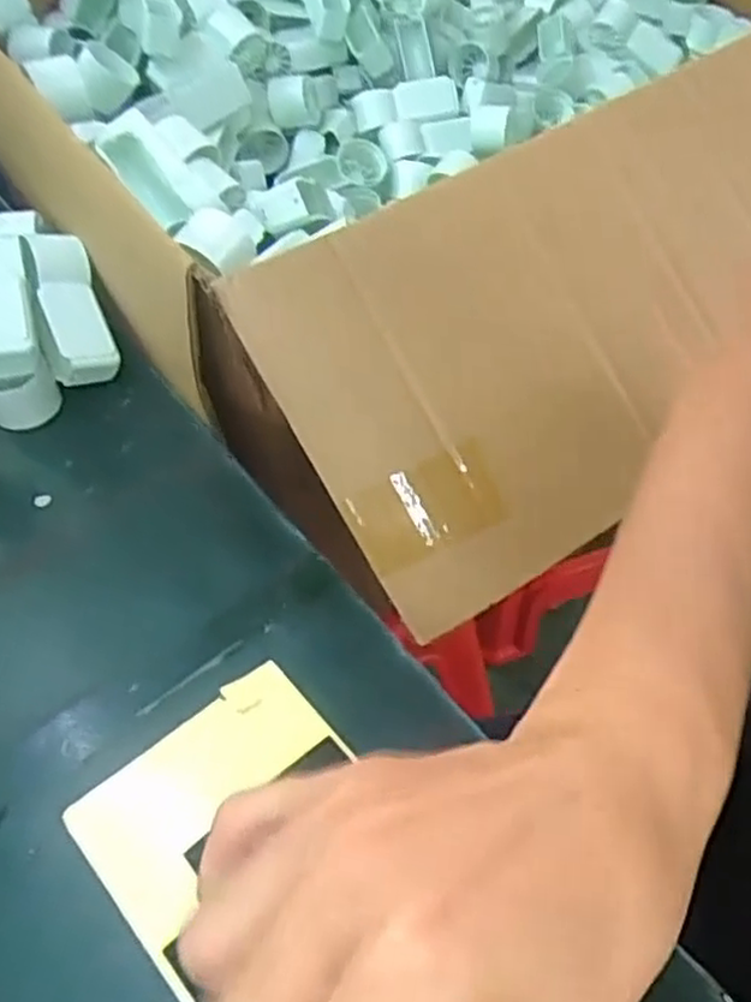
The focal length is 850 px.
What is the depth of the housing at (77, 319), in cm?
50.4
